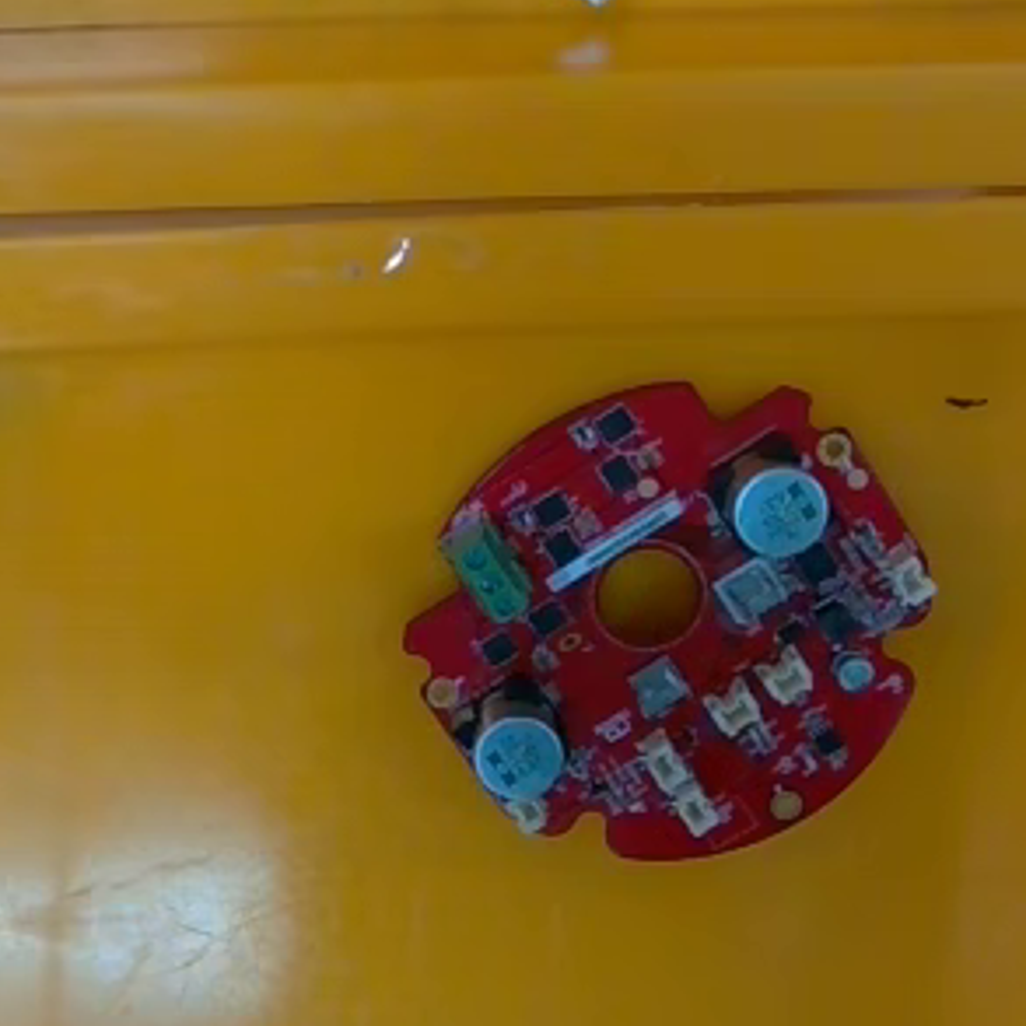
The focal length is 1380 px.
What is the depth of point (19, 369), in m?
0.243
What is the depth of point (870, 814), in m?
0.281
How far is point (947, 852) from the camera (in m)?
0.285
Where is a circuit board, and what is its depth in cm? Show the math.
Pixel: (782, 677)
Opposite edges: (465, 758), (882, 487)
Size in the image = sqrt((882 - 465)^2 + (758 - 487)^2) = 497 px
Actual size ≈ 8.9 cm
Depth = focal length * actual size / size in the image = 1380 * 8.9 / 497 = 24.7 cm
